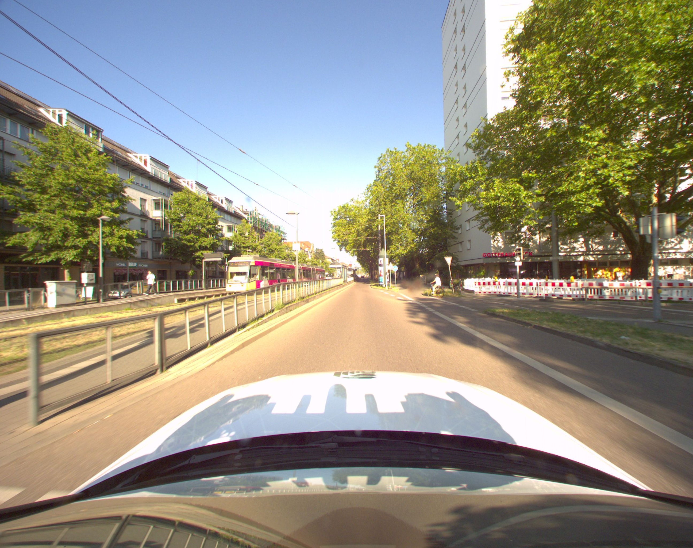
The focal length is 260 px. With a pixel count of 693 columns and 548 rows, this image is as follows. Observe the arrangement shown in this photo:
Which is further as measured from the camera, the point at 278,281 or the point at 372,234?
the point at 372,234

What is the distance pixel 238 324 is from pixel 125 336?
3.61 m

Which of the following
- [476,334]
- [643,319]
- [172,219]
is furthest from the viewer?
[172,219]

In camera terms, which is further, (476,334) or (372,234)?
(372,234)

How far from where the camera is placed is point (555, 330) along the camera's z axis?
668cm

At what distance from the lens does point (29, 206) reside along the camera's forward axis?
62.3 feet

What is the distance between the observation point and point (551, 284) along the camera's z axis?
52.3 feet

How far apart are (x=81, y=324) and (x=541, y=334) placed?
1535cm

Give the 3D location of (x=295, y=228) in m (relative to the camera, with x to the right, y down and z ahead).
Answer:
(-2.82, -2.20, 13.19)

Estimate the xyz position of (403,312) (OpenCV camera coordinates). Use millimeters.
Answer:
(2300, 1756, 11521)

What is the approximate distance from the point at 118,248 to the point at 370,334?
946 inches

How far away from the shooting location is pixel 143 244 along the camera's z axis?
3400 centimetres

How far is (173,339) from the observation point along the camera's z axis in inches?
248

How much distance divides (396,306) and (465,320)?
498 centimetres

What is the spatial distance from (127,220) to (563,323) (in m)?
38.1

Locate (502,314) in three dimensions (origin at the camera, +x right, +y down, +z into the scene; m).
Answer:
(5.67, 1.53, 9.74)

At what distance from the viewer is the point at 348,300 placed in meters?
17.9

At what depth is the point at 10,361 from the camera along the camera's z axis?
5209mm

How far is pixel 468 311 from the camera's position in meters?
11.4

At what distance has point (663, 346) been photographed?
497 cm

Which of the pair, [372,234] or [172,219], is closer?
[172,219]

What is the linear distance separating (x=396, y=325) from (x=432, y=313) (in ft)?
11.1

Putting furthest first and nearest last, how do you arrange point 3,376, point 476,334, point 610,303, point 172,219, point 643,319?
point 172,219, point 610,303, point 643,319, point 476,334, point 3,376
